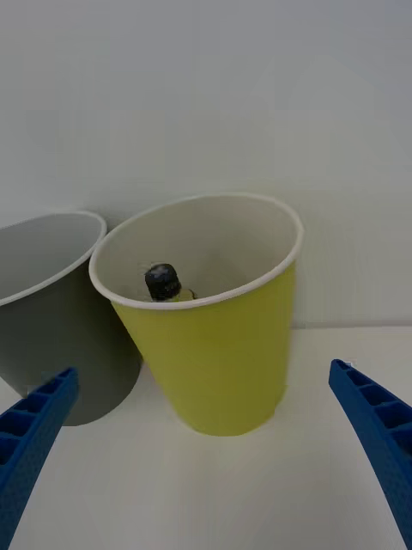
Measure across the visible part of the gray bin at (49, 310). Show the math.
Actual size ≈ 28.0 cm
Edges: (31, 219), (84, 422)
Apparent size = √((84 − 31)² + (422 − 219)²) = 210 px
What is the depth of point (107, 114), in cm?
38.3
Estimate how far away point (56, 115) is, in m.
0.390
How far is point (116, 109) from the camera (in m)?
0.379
